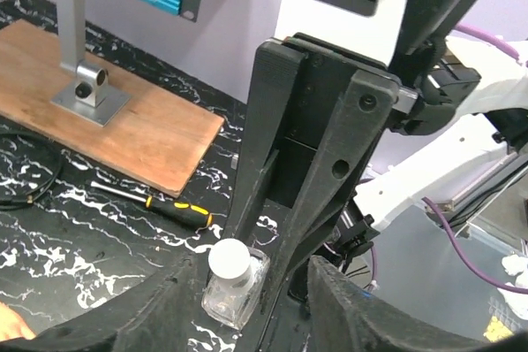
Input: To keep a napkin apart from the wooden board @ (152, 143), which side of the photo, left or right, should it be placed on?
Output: Right.
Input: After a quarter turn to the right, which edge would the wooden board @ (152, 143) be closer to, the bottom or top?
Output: Top.
